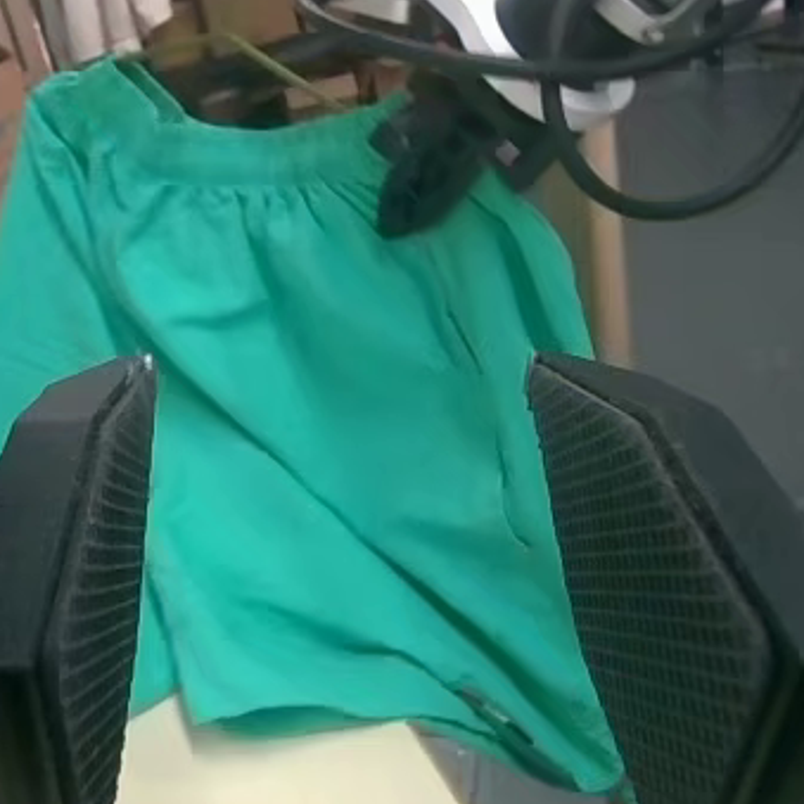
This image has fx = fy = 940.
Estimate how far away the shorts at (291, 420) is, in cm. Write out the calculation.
True size ≈ 26.3 cm
Edges: (239, 733), (342, 115)
Size in pixels = √((342 - 239)² + (733 - 115)²) = 627 px
Depth = focal length × true size / size in pixels = 940 × 26.3 / 627 = 39.4 cm
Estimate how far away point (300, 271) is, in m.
0.408
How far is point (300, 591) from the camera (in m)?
0.389
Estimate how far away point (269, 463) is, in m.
0.407
